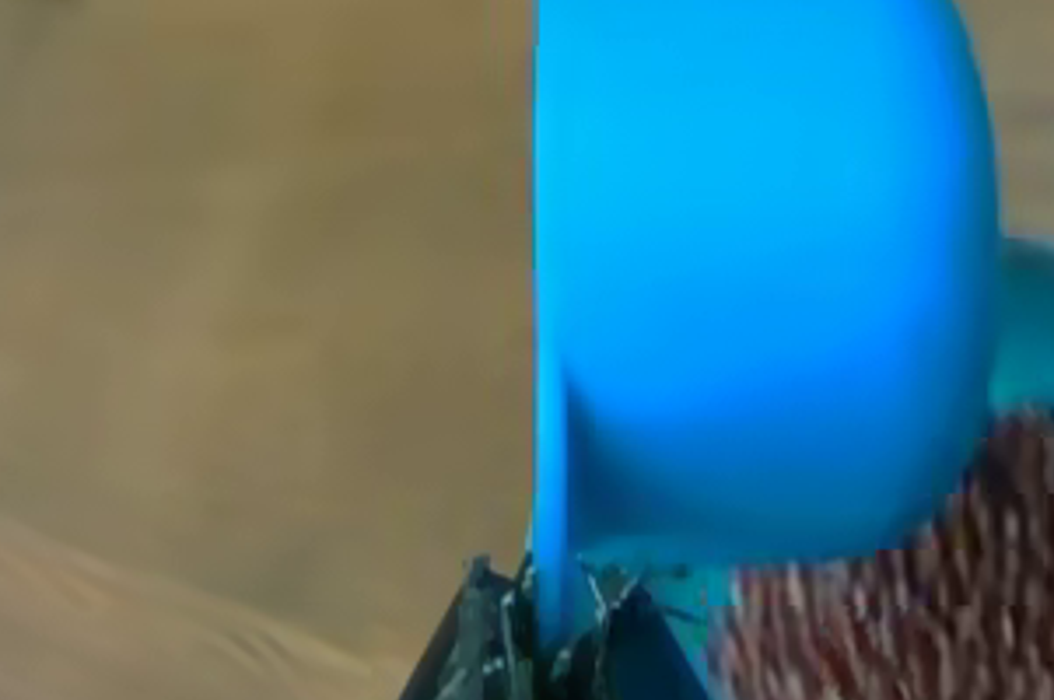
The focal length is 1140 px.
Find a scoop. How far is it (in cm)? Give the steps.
Position in the image: (761, 124)
Opposite edges: (536, 265), (991, 269)
Span in pixels = sqrt((991 - 536)**2 + (269 - 265)**2) = 455 px
Physical span ~ 4.5 cm
Depth = focal length * physical span / span in pixels = 1140 * 4.5 / 455 = 11.3 cm
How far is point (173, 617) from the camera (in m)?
0.504
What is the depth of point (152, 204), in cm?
66.2
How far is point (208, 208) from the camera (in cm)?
62.3
